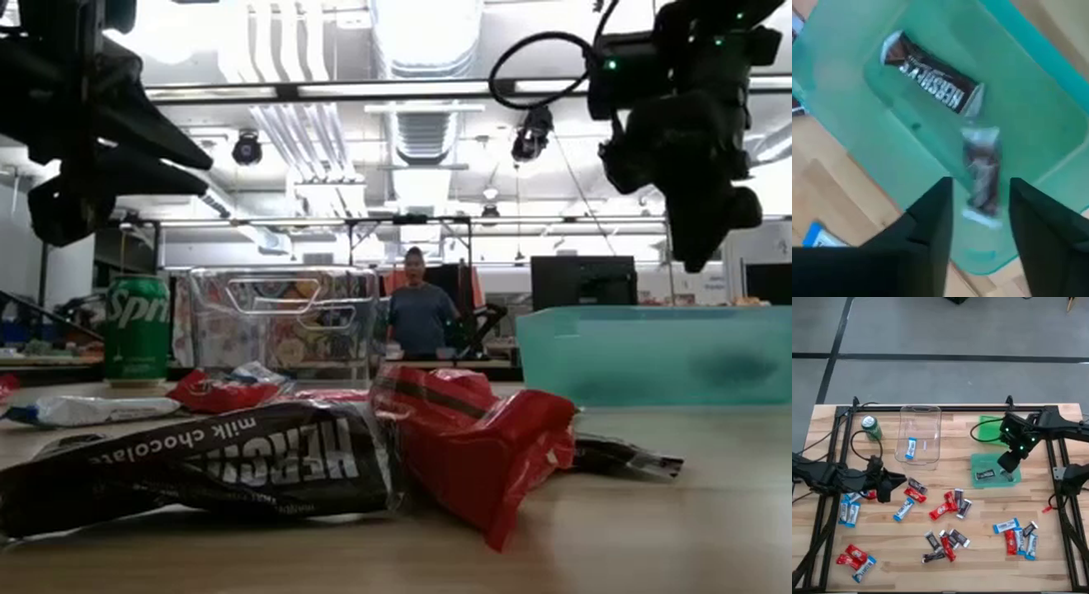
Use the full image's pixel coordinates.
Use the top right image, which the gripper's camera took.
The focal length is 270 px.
> Depth reading at the blurred black candy at (982,172)?
20.1 cm.
> Depth reading at the spot at (819,105)?
18.0 cm.
> Depth reading at the spot at (867,101)?
22.1 cm.
